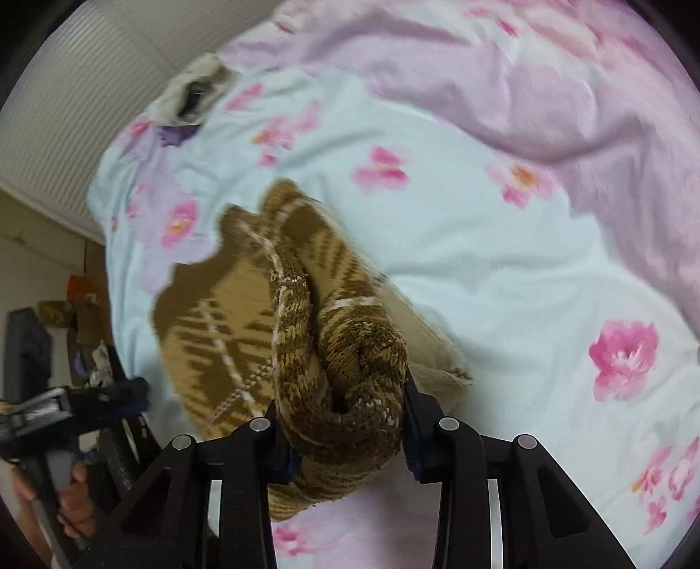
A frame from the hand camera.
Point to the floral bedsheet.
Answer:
(503, 272)
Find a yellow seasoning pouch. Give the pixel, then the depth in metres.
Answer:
Not in this picture.
